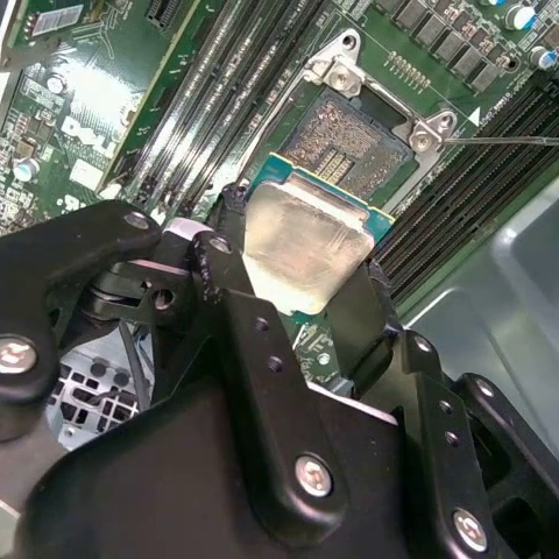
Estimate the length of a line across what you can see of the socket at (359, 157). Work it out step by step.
Real size ≈ 5.2 cm
Edges: (302, 119), (393, 180)
Size in the image = sqrt((393 - 302)^2 + (180 - 119)^2) = 110 px
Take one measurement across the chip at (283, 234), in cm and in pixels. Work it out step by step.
Real size ≈ 4.0 cm
Edges: (245, 213), (352, 272)
Size in the image = sqrt((352 - 245)^2 + (272 - 213)^2) = 122 px
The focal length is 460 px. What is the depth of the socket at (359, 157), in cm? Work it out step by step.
Depth = focal length * real size / size in the image = 460 * 5.2 / 110 = 21.7 cm
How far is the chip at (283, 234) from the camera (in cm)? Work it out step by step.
Depth = focal length * real size / size in the image = 460 * 4.0 / 122 = 15.1 cm
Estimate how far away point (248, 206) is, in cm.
13.9
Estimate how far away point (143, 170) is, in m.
0.215
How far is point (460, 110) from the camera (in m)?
0.200
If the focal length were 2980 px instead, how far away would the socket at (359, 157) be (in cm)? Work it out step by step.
Depth = focal length * real size / size in the image = 2980 * 5.2 / 110 = 140.9 cm
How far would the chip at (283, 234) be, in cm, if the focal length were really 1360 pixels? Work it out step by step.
Depth = focal length * real size / size in the image = 1360 * 4.0 / 122 = 44.6 cm
